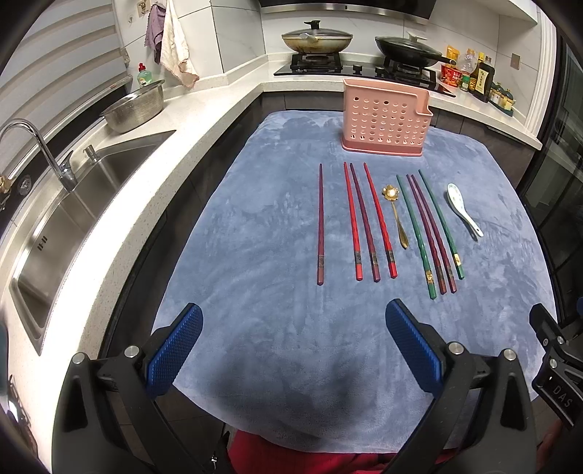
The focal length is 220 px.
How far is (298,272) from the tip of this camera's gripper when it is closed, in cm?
15.3

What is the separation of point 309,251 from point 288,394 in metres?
0.183

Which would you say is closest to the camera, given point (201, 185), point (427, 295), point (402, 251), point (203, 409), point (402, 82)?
point (203, 409)

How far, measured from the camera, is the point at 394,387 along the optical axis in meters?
0.185

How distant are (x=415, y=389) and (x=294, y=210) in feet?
0.985

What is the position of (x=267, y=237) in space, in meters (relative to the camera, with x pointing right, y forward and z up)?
(-0.035, 0.319, -0.002)

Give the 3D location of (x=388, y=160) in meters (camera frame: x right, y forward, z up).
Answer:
(0.197, 0.411, 0.156)

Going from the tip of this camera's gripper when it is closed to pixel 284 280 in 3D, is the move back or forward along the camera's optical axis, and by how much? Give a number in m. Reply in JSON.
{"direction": "forward", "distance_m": 0.147}

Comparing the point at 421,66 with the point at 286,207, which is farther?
the point at 421,66

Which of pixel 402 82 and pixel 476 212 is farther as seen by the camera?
pixel 402 82

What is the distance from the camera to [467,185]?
0.357m

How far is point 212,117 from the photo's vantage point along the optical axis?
0.474 metres

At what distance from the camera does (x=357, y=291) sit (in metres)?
0.260

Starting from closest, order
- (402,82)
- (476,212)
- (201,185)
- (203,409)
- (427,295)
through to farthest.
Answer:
(203,409) < (427,295) < (476,212) < (201,185) < (402,82)

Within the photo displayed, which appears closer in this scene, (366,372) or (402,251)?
(366,372)

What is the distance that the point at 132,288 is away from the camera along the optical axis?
0.878 ft

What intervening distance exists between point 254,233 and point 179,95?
0.818m

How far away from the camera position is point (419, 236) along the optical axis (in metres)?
0.294

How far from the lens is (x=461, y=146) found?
17.73 inches

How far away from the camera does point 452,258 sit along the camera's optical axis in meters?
0.270

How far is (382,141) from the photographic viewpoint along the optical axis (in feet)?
1.323

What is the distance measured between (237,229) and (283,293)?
0.420 feet

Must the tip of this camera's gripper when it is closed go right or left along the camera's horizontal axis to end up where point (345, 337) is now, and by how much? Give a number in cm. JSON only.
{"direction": "right", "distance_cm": 6.0}

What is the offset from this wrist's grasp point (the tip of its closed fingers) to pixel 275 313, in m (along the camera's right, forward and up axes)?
(-0.020, 0.124, -0.055)

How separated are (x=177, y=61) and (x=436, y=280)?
0.960 meters

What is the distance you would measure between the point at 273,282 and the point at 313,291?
0.168 ft

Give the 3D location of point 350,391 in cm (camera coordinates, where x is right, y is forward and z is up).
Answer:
(6.2, 19.2, -16.4)
